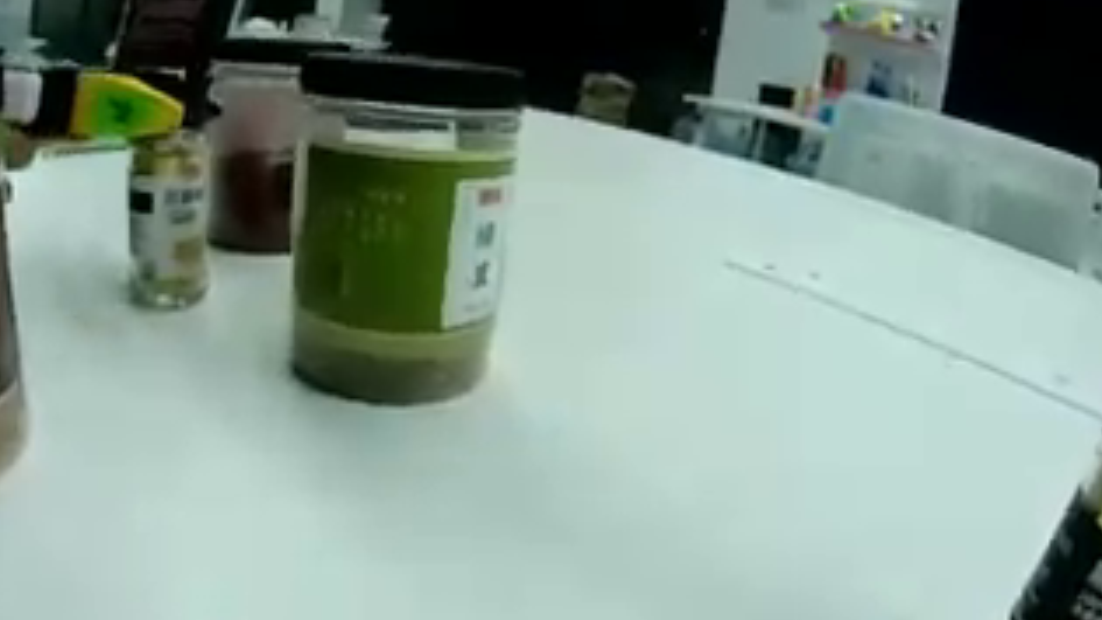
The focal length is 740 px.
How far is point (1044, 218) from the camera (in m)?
0.833
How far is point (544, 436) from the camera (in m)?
0.260
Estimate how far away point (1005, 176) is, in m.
0.881
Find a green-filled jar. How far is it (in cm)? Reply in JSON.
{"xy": [411, 138], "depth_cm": 23.2}
